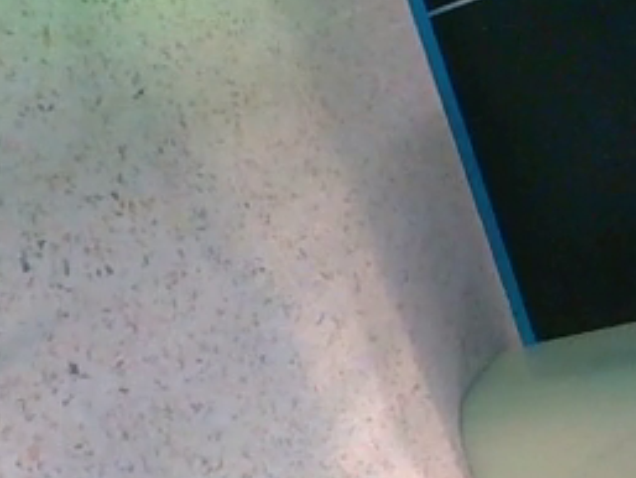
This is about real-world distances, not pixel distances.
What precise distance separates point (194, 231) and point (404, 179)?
20.9 centimetres

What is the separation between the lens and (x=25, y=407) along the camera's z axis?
23.7 centimetres

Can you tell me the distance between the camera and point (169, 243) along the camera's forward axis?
1.014ft

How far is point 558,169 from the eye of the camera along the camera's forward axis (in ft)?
2.122

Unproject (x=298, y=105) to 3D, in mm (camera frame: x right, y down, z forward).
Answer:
(-9, -58, 419)

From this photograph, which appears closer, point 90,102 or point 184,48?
point 90,102

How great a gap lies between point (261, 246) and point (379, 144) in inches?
5.85

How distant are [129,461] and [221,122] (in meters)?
0.139

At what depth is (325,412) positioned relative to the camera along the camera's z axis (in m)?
0.373

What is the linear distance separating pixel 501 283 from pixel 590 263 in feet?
0.260

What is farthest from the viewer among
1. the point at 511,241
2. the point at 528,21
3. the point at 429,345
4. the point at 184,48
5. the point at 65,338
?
the point at 511,241

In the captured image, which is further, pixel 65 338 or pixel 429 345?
pixel 429 345

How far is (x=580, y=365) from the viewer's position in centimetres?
49.6

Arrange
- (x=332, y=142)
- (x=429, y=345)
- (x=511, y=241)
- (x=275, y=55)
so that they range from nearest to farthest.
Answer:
(x=275, y=55)
(x=332, y=142)
(x=429, y=345)
(x=511, y=241)

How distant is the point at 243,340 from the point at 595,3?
384 millimetres

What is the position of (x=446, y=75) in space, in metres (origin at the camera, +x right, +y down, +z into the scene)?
(0.085, -0.110, 0.653)

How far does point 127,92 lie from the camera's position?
30.7cm

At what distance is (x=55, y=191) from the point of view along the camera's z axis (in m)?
0.266

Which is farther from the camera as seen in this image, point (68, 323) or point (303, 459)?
point (303, 459)

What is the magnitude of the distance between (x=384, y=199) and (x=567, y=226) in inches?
8.66

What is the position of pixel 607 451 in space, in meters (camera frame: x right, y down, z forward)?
(0.133, 0.098, 0.460)

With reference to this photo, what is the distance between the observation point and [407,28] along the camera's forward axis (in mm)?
576

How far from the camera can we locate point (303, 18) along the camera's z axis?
44.4 centimetres
